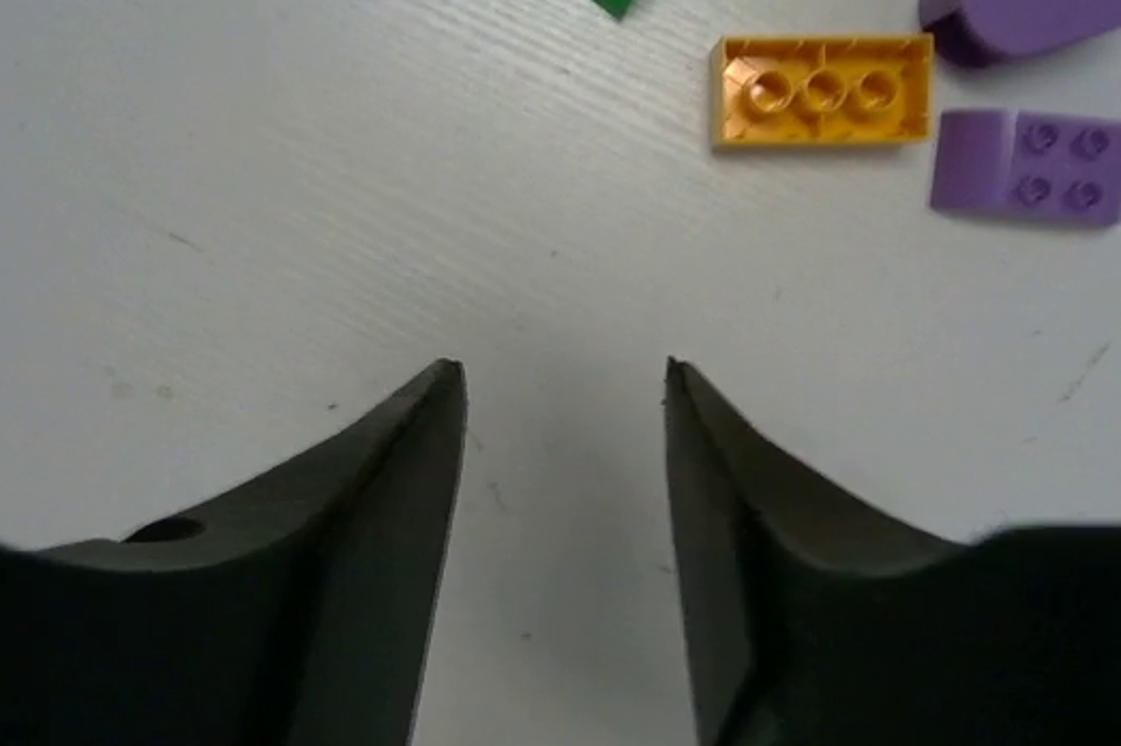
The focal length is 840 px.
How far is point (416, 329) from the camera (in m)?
0.281
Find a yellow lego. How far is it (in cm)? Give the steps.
Location: (785, 93)
Edges: (712, 93), (928, 91)
Span in pixels = √((928 − 712)² + (93 − 91)²) = 216 px
True span ≈ 6.6 cm
Depth = focal length × true span ÷ span in pixels = 840 × 6.6 ÷ 216 = 25.7 cm
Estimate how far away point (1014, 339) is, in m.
0.284
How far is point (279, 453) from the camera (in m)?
0.285
